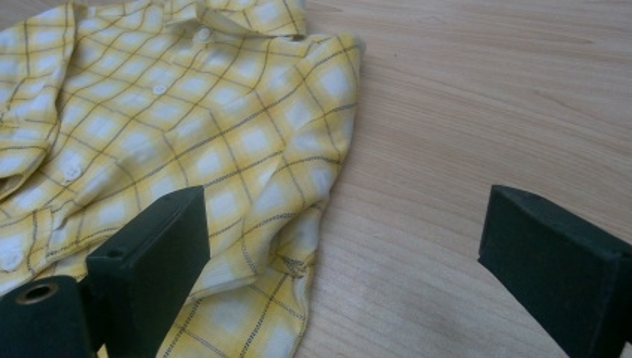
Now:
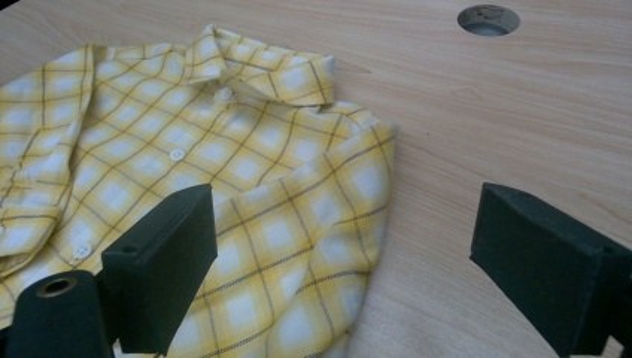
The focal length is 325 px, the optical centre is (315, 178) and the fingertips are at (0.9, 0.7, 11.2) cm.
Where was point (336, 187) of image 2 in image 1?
[307, 92]
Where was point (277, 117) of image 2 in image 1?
[253, 49]
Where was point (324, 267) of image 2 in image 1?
[296, 154]
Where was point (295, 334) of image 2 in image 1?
[269, 203]
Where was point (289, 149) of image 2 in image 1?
[265, 77]
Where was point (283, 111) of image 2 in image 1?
[259, 43]
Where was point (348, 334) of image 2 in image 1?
[319, 210]
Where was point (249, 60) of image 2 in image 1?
[226, 6]
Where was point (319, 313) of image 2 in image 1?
[291, 187]
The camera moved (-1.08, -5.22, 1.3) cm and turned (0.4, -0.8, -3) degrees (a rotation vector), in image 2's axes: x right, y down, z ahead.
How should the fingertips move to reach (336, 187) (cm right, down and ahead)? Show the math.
Match in image 1: (307, 92)
Lens distortion: small
Without the rotation = (307, 92) rotated by (-0.4, 0.8, 3) degrees = (316, 94)
Parallax in y = 94 - 187 = -93 px
Pixels from centre = 94 - 178 = -84 px
Depth = (focal length * move down - pixels from centre * move ahead) / parallax = (325 * (-5.22) - (-84) * 1.3) / (-93) = (-1696.5 - (-109.2)) / (-93) = -1587.3 / (-93) = 17.1 cm
Right of the camera = (x - centre x) * depth / focal length = (336 - 315) * 17.1 / 325 = 1.1 cm
Down from the camera = (y - centre y) * depth / focal length = (187 - 178) * 17.1 / 325 = 0.5 cm
Offset = (right, down, depth) - fingertips = (1.1, 0.5, 17.1) - (0.9, 0.7, 11.2) = (0.2, -0.2, 5.9) cm
Is that point where the fingertips would close? no
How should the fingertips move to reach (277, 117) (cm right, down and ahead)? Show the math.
Match in image 1: (253, 49)
Lens distortion: small
Without the rotation = (253, 49) rotated by (-0.4, 0.8, 3) degrees = (265, 49)
Parallax in y = 49 - 117 = -68 px
Pixels from centre = 49 - 178 = -129 px
Depth = (focal length * move down - pixels from centre * move ahead) / parallax = (325 * (-5.22) - (-129) * 1.3) / (-68) = (-1696.5 - (-167.7)) / (-68) = -1528.8 / (-68) = 22.5 cm
Right of the camera = (x - centre x) * depth / focal length = (277 - 315) * 22.5 / 325 = -2.6 cm
Down from the camera = (y - centre y) * depth / focal length = (117 - 178) * 22.5 / 325 = -4.2 cm
Offset = (right, down, depth) - fingertips = (-2.6, -4.2, 22.5) - (0.9, 0.7, 11.2) = (-3.5, -4.9, 11.3) cm
Is that point where the fingertips would close? no
